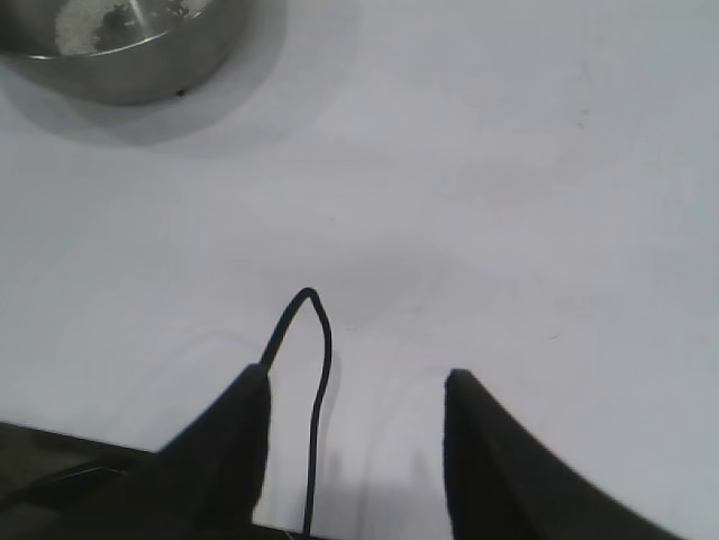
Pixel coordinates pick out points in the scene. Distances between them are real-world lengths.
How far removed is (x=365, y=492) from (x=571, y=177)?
20.3 cm

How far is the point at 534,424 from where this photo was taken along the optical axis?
27.5 cm

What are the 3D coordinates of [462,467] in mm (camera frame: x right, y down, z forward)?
(18, 38, 105)

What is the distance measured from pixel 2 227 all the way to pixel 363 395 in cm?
21.2

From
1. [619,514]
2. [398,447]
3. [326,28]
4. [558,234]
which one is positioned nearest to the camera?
[619,514]

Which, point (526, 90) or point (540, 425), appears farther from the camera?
point (526, 90)

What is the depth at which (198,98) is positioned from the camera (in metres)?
0.35

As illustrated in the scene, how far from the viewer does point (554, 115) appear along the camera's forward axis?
1.137 ft

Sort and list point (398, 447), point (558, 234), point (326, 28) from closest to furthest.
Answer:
1. point (398, 447)
2. point (558, 234)
3. point (326, 28)

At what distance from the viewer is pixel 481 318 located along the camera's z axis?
0.968ft

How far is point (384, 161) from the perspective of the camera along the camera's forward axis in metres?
0.33

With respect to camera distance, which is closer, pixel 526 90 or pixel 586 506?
pixel 586 506

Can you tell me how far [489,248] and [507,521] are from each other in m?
0.24

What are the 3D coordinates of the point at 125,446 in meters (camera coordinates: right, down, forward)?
(-0.110, 0.087, 0.269)

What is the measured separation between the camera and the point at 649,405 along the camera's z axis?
27.9 centimetres

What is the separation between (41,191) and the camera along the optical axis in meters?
0.32

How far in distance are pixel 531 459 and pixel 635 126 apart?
0.31 meters

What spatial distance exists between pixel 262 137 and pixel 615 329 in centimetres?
21.9

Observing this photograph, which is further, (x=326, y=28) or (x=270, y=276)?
(x=326, y=28)

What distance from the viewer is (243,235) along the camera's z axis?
312 millimetres

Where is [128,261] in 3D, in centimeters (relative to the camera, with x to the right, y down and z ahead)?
(-12.3, 0.2, 30.5)

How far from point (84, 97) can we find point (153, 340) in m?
0.14

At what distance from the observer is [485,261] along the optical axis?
30.8 centimetres
